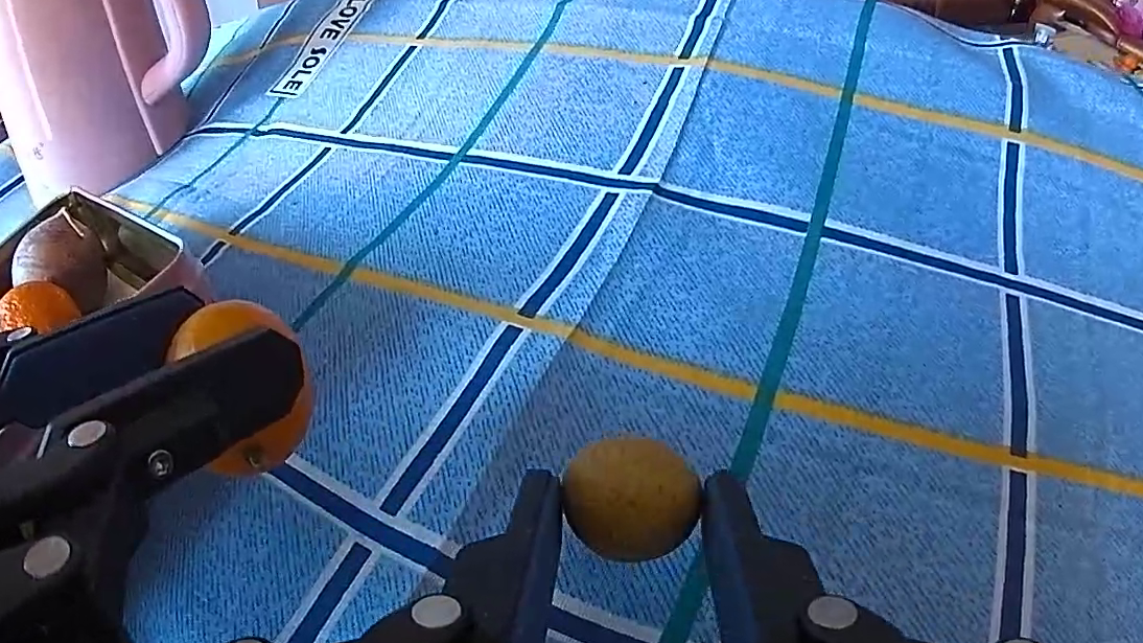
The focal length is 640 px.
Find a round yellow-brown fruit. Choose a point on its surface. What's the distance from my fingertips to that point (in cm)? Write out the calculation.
Where the fingertips would meet: pixel (632, 499), depth: about 12.9 cm
Round yellow-brown fruit: pixel (627, 491), depth: about 11.3 cm
Ahead = object depth - fingertip depth = 11.3 - 12.9 = -1.6 cm
Right of the fingertips: about -0.1 cm
Down from the fingertips: about -0.6 cm
Straight-line distance = sqrt(ahead^2 + right^2 + down^2) = sqrt((-1.6)^2 + (-0.1)^2 + (-0.6)^2) = 1.7 cm
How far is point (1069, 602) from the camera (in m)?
0.120
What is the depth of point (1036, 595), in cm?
12.4
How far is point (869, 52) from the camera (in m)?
0.263
